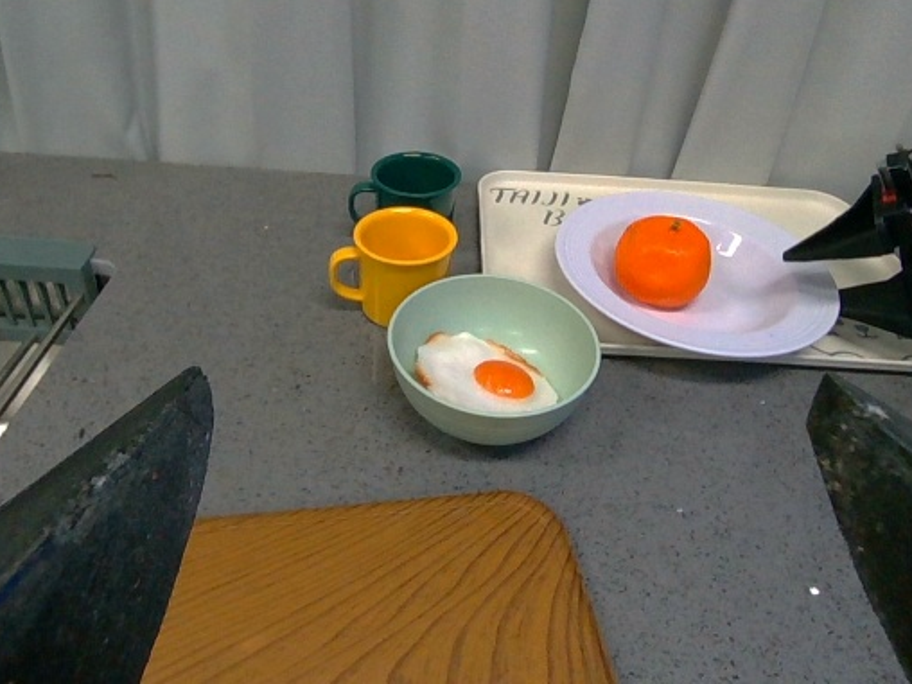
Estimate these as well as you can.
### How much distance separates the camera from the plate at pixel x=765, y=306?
Approximately 58 centimetres.

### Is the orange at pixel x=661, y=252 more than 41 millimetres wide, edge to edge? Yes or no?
Yes.

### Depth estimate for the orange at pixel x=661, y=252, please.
Approximately 55 centimetres.

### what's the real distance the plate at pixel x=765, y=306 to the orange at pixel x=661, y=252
Approximately 11 centimetres.

